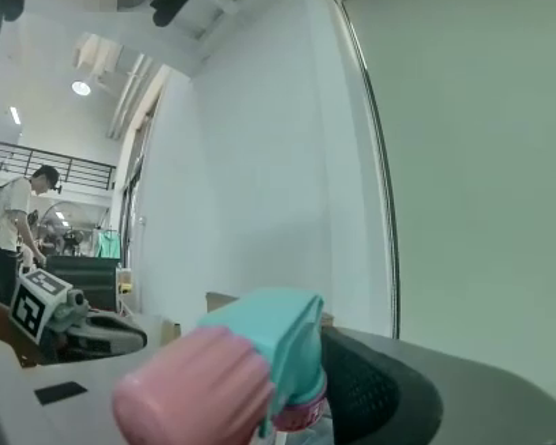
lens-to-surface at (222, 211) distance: 0.886 meters
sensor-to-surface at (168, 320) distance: 1.131 meters
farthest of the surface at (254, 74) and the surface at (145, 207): the surface at (145, 207)
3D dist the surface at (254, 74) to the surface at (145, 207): 1.609 meters
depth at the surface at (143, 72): 3.444 meters
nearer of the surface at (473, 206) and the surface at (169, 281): the surface at (473, 206)
